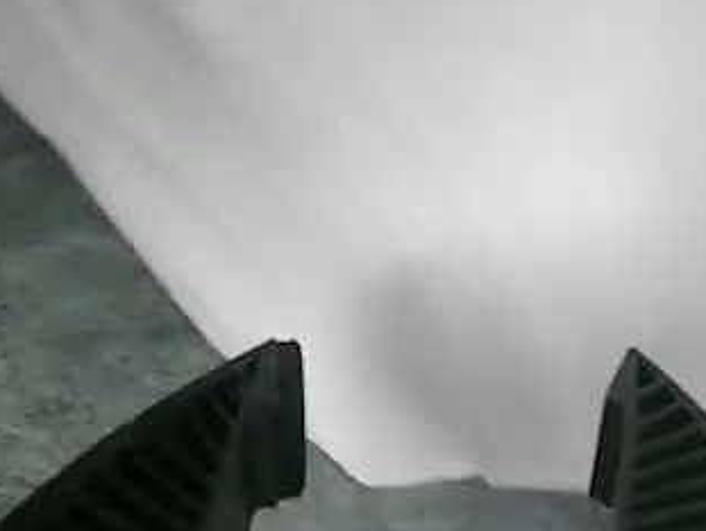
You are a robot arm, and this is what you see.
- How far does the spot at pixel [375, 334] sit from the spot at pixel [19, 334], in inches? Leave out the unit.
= 2.3
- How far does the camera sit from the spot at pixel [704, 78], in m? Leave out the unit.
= 0.141
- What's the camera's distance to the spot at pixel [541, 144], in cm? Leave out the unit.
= 14.7
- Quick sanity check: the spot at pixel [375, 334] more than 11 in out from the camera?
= no
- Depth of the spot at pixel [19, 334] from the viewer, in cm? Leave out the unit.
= 16.8
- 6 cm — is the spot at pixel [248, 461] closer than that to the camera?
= no
